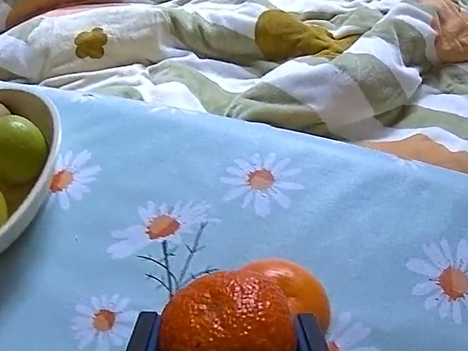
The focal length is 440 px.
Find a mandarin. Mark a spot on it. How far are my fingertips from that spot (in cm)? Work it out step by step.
Where the fingertips would meet: pixel (225, 337), depth ≈ 12.9 cm
Mandarin: pixel (228, 326), depth ≈ 10.6 cm
Ahead = object depth - fingertip depth = 10.6 - 12.9 = -2.3 cm
Right of the fingertips ≈ 0.1 cm
Down from the fingertips ≈ -0.9 cm
Distance = sqrt(ahead^2 + right^2 + down^2) = sqrt((-2.3)^2 + 0.1^2 + (-0.9)^2) = 2.5 cm
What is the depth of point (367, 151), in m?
0.315
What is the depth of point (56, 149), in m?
0.292
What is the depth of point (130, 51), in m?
0.716
